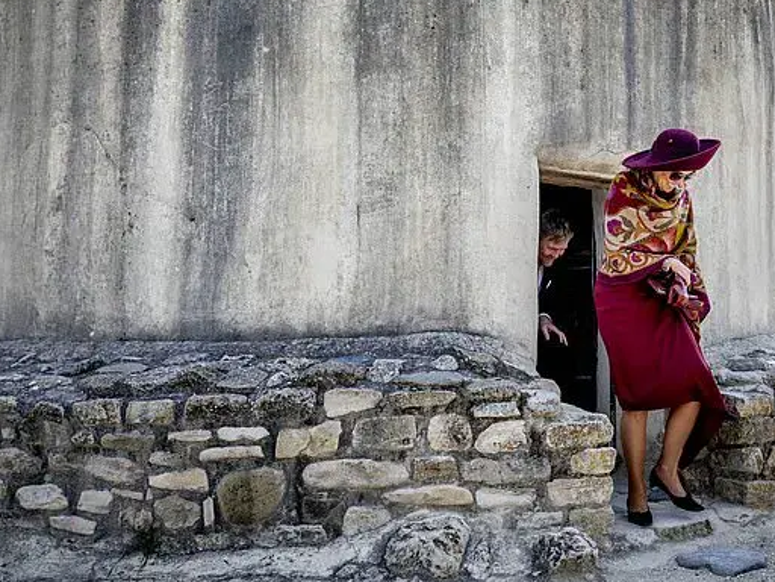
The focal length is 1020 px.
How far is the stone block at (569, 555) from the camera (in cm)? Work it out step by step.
Endpoints: (531, 552), (598, 552)
Physical size: about 26.1 cm
Size in the image = 598 - 531 = 67 px
Depth = focal length * physical size / size in the image = 1020 * 26.1 / 67 = 397.3 cm
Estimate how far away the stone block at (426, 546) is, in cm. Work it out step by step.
Endpoints: (384, 545), (468, 545)
Physical size: about 32.0 cm
Size in the image = 468 - 384 = 84 px
Depth = focal length * physical size / size in the image = 1020 * 32.0 / 84 = 388.6 cm
